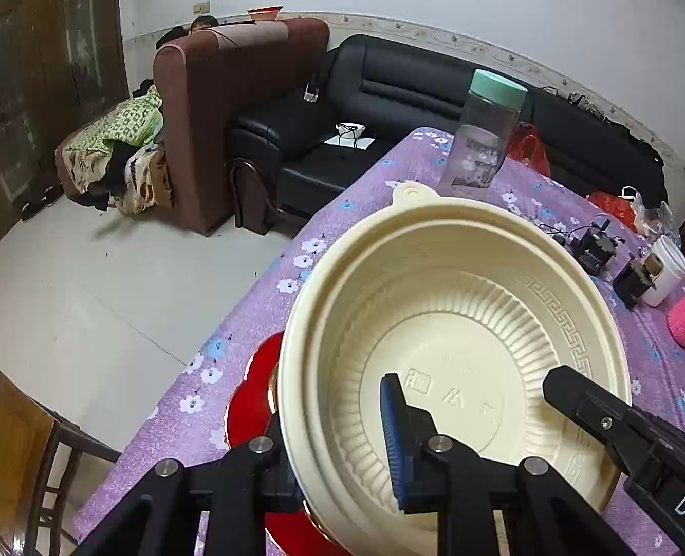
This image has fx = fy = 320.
Operator: Next: depth of the green lid @ column 498, row 90 minus depth of the spot at column 555, row 276.
[A] 0.264 meters [B] 0.146 meters
Robot: [B]
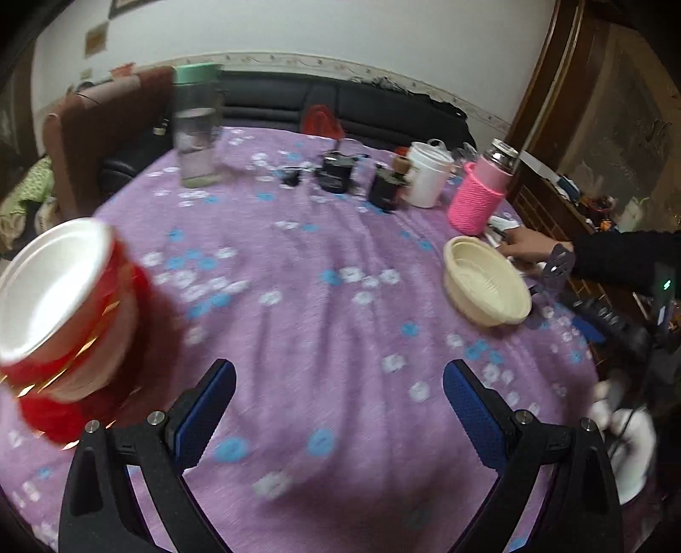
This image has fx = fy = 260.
Operator: Next: depth of the spot at column 433, row 71 minus depth of the pink knitted bottle @ column 481, row 196.
[A] 1.342 meters [B] 4.032 meters [C] 2.326 meters [D] 0.774 meters
Robot: [D]
